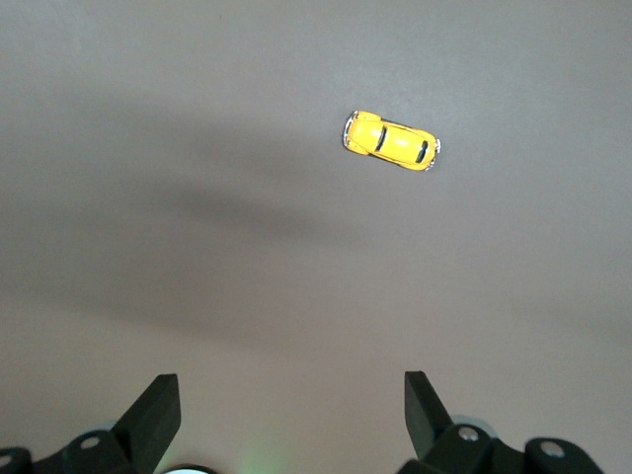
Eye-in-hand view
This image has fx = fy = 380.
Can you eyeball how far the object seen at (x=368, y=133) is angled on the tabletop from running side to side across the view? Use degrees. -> 17°
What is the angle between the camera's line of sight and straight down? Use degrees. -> 17°
